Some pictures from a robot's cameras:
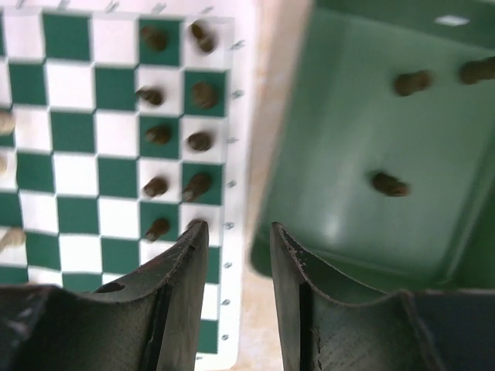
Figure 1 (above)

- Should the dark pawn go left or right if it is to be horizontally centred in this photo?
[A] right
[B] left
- A
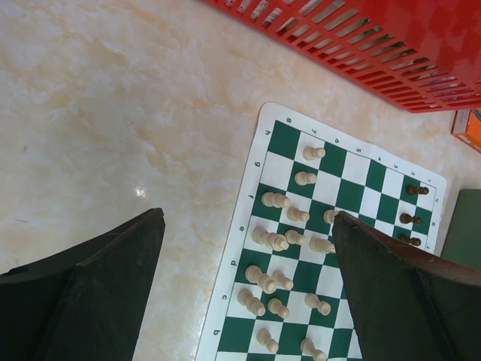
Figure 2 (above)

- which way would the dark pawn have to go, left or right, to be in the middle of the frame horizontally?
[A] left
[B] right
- A
